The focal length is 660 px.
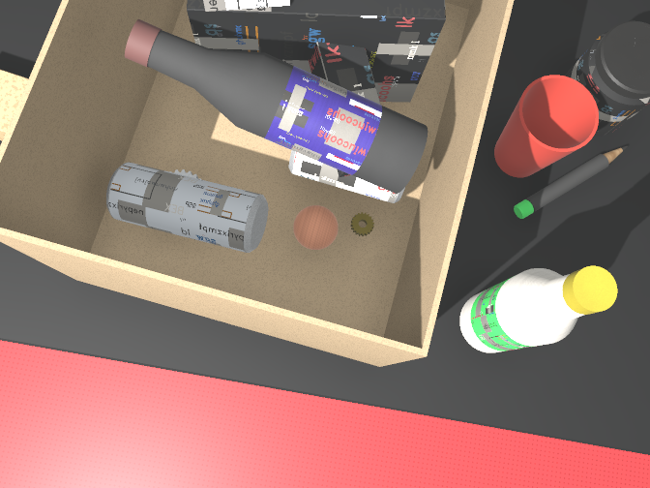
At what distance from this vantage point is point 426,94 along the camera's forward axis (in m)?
0.69

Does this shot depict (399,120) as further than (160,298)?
No

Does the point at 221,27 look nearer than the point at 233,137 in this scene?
Yes

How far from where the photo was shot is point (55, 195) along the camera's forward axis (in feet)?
1.73

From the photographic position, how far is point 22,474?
54.50 inches

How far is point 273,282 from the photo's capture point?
25.35 inches

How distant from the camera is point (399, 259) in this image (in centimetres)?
65.6

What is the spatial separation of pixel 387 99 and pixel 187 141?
208 mm

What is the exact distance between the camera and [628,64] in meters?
0.60

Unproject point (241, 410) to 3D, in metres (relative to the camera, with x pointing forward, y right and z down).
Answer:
(1.434, -0.180, 0.356)

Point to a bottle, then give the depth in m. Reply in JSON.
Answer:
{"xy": [290, 106], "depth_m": 0.490}

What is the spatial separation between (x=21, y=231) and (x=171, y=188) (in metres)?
0.13

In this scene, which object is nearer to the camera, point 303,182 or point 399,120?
point 399,120

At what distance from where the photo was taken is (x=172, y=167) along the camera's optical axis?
66.2 cm

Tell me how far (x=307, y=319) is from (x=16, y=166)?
22.2 centimetres

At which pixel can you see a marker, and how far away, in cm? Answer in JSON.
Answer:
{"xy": [565, 183], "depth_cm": 66.9}

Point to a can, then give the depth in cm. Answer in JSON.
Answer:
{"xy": [188, 206], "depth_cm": 57.0}

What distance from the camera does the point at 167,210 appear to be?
1.883ft

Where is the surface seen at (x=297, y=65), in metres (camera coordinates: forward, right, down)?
(0.612, -0.025, -0.164)

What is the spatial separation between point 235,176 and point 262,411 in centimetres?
88.4
